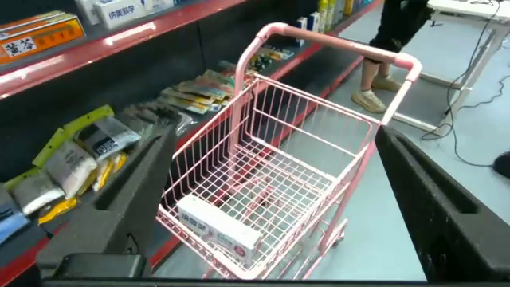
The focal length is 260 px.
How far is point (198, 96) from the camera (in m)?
1.127
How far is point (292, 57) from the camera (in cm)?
138.9
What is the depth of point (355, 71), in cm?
219.5
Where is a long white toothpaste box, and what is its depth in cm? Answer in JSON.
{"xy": [119, 16], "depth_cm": 65.6}
